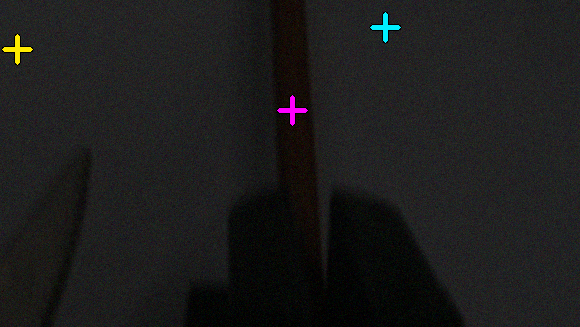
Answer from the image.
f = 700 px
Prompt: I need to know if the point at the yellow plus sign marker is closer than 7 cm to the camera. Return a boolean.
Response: false

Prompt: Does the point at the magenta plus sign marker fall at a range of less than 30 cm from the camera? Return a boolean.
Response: true

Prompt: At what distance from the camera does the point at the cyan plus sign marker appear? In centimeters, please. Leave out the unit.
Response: 16.2

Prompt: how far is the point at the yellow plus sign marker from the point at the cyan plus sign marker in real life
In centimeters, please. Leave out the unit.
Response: 8.1

